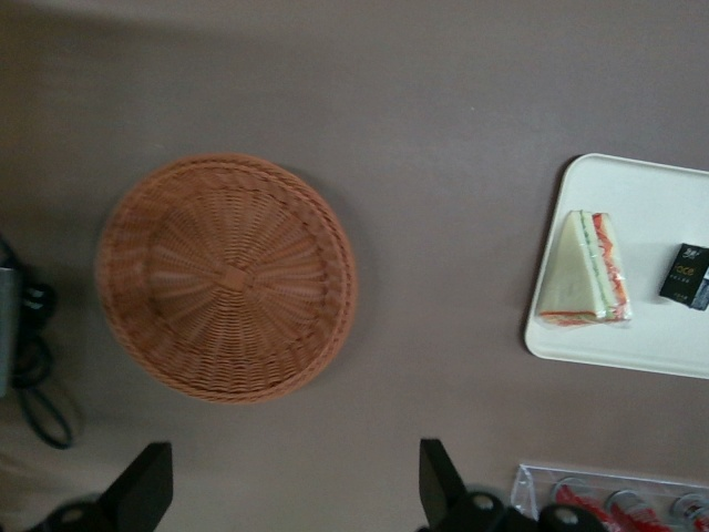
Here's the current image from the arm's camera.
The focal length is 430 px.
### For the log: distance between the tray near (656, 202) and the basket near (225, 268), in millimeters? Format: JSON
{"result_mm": 544}

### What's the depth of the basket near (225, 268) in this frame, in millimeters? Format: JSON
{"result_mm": 529}

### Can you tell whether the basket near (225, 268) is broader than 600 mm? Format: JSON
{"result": false}

